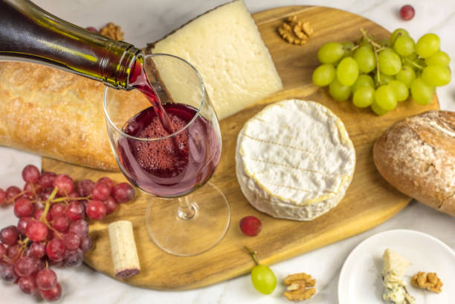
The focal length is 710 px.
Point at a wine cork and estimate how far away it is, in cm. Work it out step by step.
Location: (123, 249)
Opposite edges: (119, 220), (128, 277)
Apparent span = √((128 − 119)² + (277 − 220)²) = 58 px
Real span ≈ 4.6 cm
Depth = focal length × real span / apparent span = 710 × 4.6 / 58 = 56.3 cm
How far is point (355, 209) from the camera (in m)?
0.60
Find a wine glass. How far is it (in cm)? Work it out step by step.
Location: (172, 154)
Opposite edges: (148, 56), (195, 254)
Apparent span = √((195 − 148)² + (254 − 56)²) = 204 px
Real span ≈ 14.7 cm
Depth = focal length × real span / apparent span = 710 × 14.7 / 204 = 51.2 cm
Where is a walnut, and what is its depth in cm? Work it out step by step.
Location: (295, 30)
Opposite edges: (278, 27), (312, 34)
Apparent span = √((312 − 278)² + (34 − 27)²) = 35 px
Real span ≈ 3.4 cm
Depth = focal length × real span / apparent span = 710 × 3.4 / 35 = 69.0 cm
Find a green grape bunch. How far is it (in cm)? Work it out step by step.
Location: (383, 70)
Opposite edges: (314, 73), (447, 67)
Apparent span = √((447 − 314)² + (73 − 67)²) = 133 px
Real span ≈ 11.9 cm
Depth = focal length × real span / apparent span = 710 × 11.9 / 133 = 63.5 cm
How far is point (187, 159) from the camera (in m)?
0.49
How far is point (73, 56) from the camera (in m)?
0.46
